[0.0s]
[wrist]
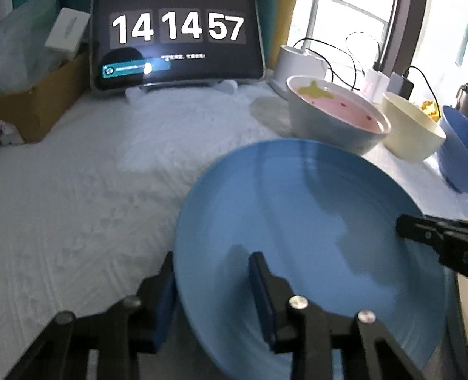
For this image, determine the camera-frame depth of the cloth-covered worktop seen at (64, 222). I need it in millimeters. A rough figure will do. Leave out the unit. 129
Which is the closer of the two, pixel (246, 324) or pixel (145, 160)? pixel (246, 324)
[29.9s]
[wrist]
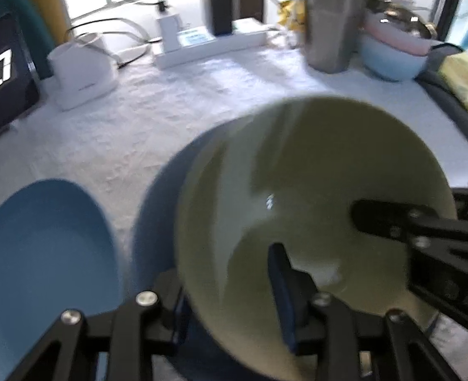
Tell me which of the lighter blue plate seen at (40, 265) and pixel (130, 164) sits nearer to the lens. lighter blue plate seen at (40, 265)
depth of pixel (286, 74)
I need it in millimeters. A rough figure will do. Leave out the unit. 321
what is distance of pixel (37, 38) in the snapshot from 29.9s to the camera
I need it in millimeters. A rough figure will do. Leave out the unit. 263
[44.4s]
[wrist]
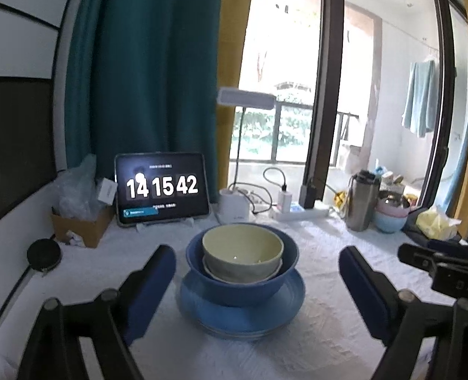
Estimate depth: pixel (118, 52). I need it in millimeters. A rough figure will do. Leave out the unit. 457
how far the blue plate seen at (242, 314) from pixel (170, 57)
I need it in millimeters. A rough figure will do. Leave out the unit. 602
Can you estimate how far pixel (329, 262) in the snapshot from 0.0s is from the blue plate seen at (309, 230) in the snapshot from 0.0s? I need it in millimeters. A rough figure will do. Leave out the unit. 28
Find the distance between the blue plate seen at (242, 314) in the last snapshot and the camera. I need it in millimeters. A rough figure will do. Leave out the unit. 300
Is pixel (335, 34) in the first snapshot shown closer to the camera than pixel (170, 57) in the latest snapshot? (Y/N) N
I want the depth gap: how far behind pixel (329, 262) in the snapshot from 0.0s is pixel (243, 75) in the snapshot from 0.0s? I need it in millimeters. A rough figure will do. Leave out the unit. 170
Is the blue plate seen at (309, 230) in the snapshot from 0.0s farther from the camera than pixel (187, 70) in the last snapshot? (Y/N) N
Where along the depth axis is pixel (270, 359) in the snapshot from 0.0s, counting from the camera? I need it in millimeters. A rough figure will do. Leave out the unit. 84
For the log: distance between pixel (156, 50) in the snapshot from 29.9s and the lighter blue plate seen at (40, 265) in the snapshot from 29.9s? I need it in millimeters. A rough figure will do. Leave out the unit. 319
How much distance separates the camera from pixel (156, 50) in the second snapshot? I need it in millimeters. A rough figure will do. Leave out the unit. 328
